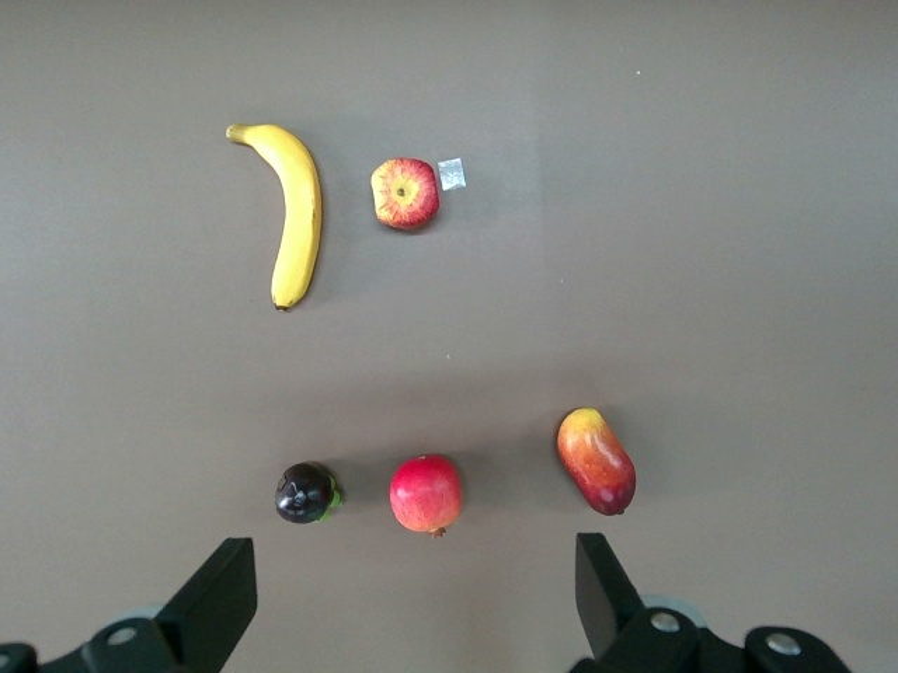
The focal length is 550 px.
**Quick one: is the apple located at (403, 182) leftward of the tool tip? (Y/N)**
Y

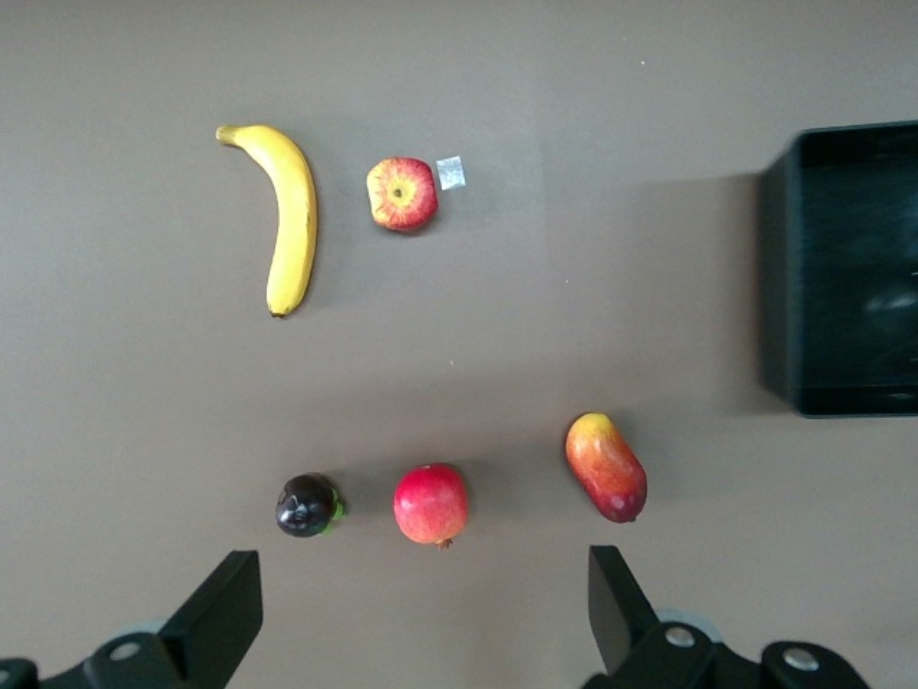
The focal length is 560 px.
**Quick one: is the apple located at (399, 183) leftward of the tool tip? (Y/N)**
Y

